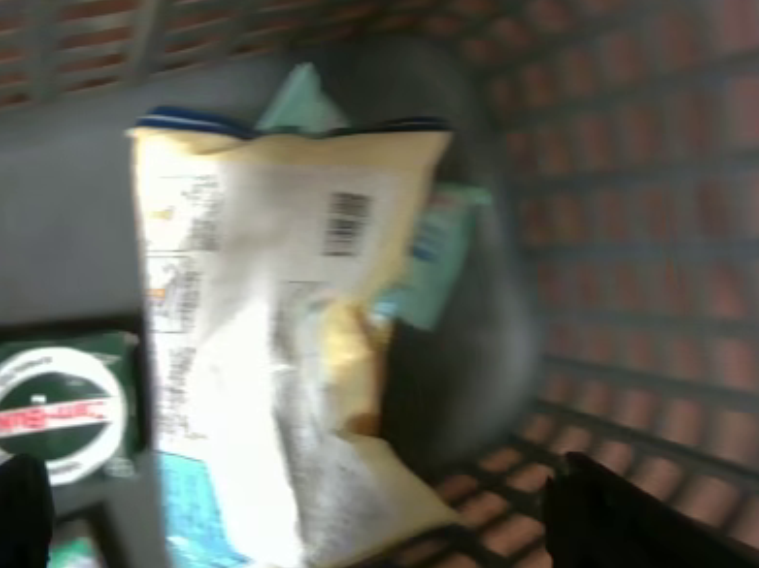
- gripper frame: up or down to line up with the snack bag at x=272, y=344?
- down
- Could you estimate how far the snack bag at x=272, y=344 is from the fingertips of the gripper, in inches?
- 7 inches
